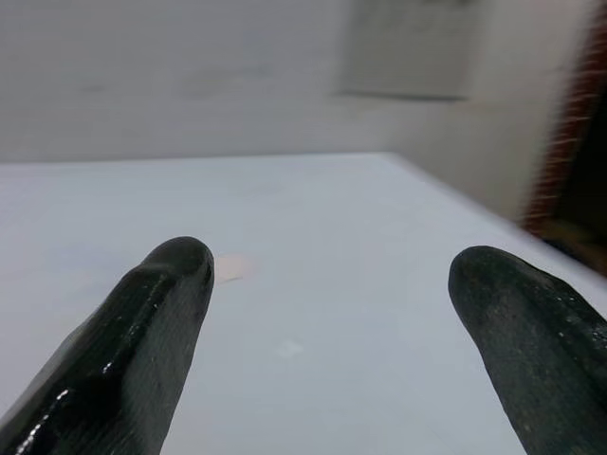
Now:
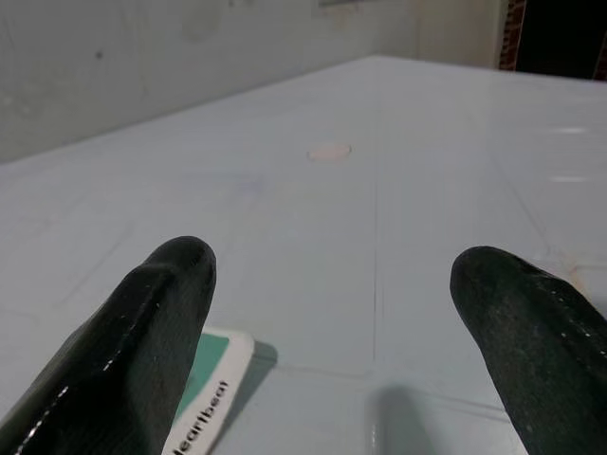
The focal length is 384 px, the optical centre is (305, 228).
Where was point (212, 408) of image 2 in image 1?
out of view
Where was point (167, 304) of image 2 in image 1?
on the gripper
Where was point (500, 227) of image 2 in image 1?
out of view
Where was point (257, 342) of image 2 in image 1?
out of view
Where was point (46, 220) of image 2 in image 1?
out of view
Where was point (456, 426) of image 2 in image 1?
out of view
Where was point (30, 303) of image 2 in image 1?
out of view
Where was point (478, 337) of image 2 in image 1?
on the gripper
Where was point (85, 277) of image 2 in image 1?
out of view
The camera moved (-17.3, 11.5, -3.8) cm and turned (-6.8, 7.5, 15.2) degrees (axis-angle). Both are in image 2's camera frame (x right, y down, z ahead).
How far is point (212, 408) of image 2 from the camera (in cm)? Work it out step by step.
Match in image 1: out of view, so can't triangulate
Estimated depth: about 17.8 cm
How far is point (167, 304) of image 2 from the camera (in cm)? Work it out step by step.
Match in image 1: it moves with the camera, so can't triangulate
Estimated depth: about 7.0 cm
